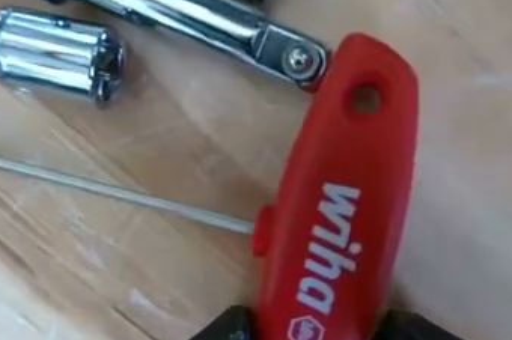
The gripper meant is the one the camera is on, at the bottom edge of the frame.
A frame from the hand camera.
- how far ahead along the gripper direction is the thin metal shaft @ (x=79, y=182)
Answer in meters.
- 0.005 meters
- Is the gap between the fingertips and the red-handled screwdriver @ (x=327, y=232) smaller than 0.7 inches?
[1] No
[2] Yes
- 1
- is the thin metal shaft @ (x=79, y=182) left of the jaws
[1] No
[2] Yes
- 2
